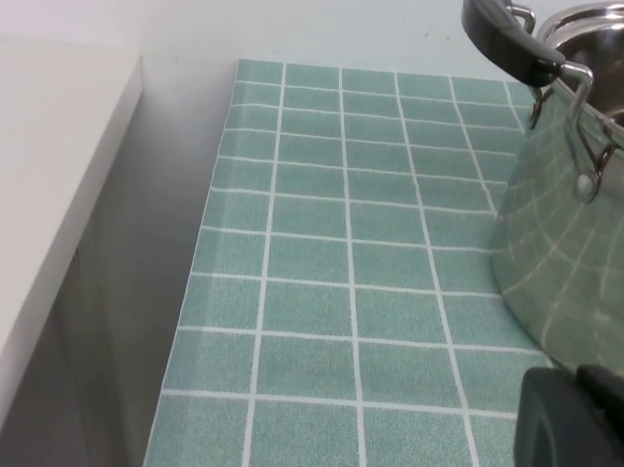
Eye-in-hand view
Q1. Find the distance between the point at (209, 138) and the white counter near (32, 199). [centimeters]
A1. about 23.7 cm

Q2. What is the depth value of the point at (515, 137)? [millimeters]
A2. about 502 mm

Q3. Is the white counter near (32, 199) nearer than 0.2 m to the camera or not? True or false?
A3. false

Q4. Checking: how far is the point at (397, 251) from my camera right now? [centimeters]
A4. about 37.7 cm

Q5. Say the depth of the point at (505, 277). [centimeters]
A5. about 34.8 cm

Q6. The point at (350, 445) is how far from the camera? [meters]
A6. about 0.273 m

